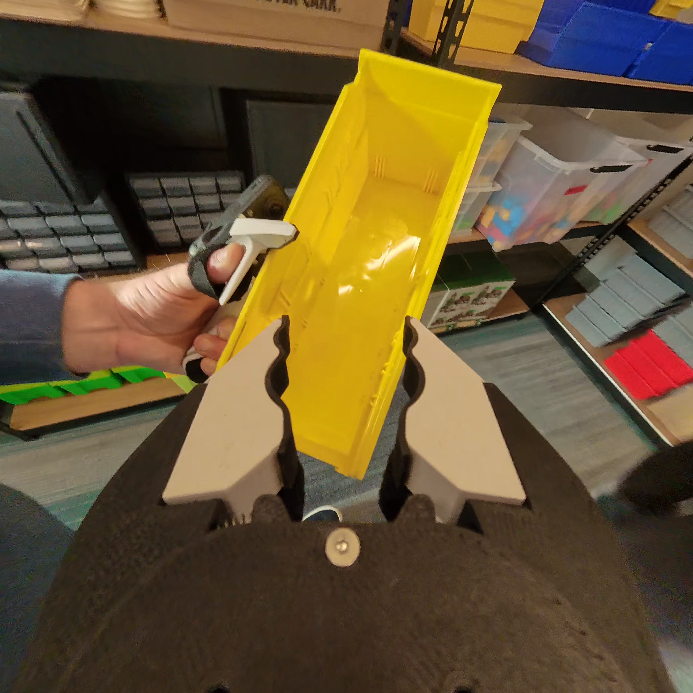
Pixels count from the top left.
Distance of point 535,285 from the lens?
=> Point 535,285 sits about 211.6cm away.
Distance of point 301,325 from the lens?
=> Point 301,325 sits about 26.2cm away.
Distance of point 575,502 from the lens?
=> Point 575,502 sits about 6.0cm away.
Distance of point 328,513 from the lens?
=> Point 328,513 sits about 111.0cm away.
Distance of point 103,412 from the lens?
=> Point 103,412 sits about 111.8cm away.
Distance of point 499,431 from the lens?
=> Point 499,431 sits about 7.6cm away.
